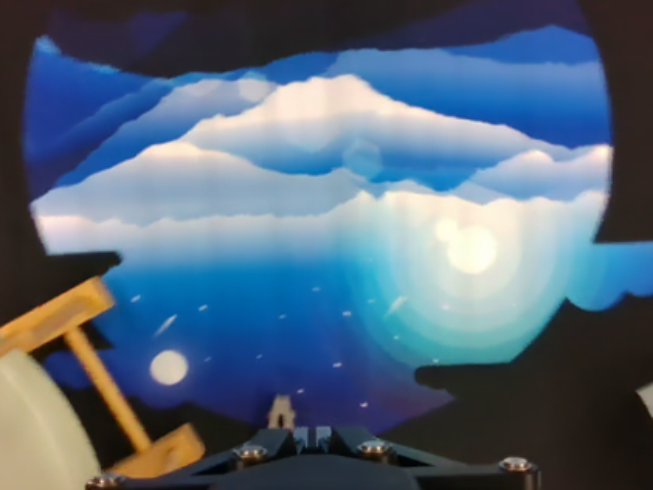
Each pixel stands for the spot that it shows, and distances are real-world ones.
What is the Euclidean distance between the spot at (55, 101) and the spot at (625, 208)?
about 36.3 centimeters
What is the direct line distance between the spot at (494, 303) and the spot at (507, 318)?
about 1.4 centimeters
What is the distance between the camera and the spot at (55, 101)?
about 43.3 centimeters
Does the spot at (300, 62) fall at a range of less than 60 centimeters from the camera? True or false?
true
